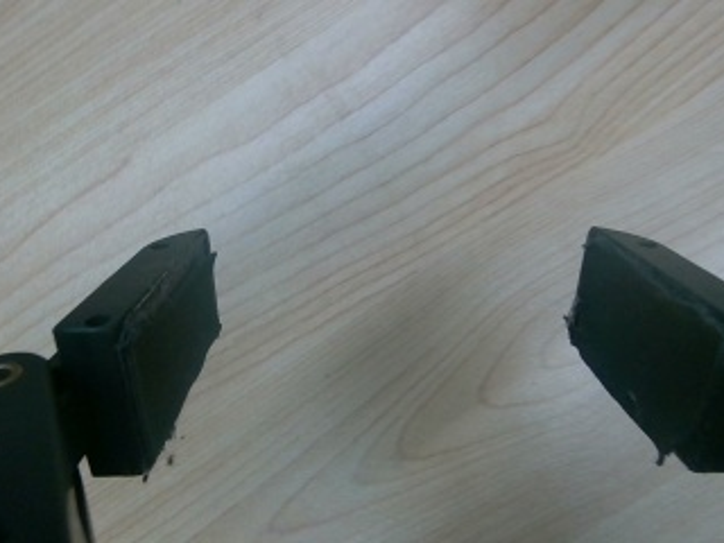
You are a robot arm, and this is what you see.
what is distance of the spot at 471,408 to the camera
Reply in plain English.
It's about 14.9 centimeters away.

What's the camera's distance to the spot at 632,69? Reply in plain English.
Roughly 15.6 centimeters from the viewpoint.

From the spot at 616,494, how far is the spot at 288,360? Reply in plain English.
Close to 10.5 centimeters.

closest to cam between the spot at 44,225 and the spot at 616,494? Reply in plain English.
The closer one is the spot at 616,494.

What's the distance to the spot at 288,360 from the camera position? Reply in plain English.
Roughly 15.6 centimeters from the viewpoint.

